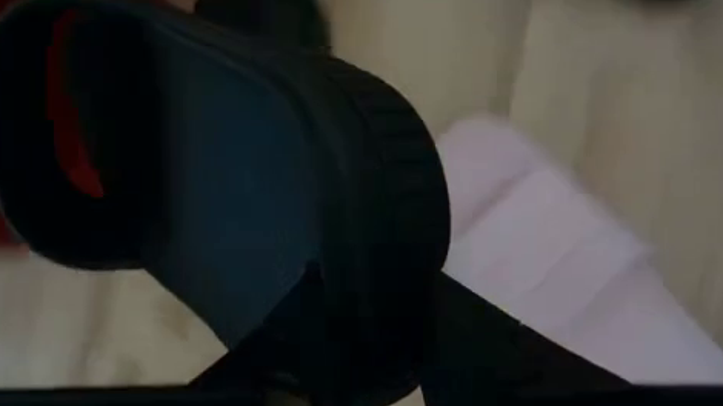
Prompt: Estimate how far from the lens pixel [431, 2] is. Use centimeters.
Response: 36.4cm or so.

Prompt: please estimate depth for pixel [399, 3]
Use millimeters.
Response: Looks like 368mm.

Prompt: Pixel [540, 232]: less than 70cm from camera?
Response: Yes

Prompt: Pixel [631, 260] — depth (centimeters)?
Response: Roughly 32.9cm.

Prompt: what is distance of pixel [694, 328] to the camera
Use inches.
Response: About 12.6in.

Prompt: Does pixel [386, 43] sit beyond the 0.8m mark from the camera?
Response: No

